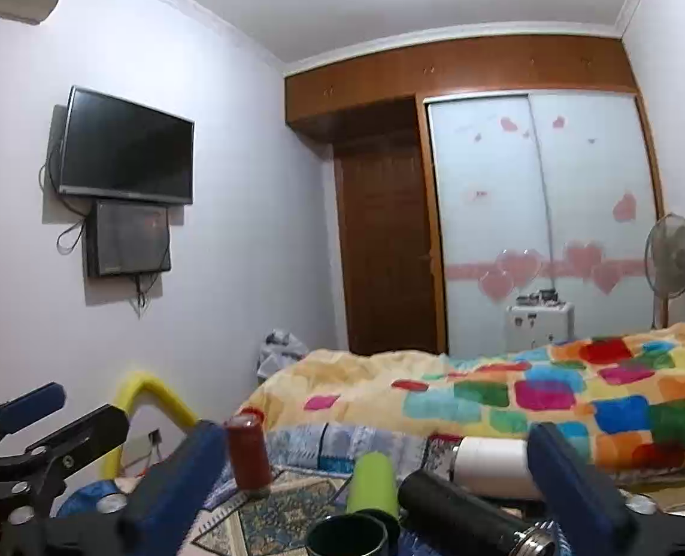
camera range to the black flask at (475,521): 291 mm
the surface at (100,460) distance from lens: 1050 mm
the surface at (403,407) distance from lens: 769 mm
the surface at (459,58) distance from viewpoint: 2093 mm
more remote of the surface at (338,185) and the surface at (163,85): the surface at (338,185)
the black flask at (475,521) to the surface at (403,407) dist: 480 mm
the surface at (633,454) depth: 519 mm
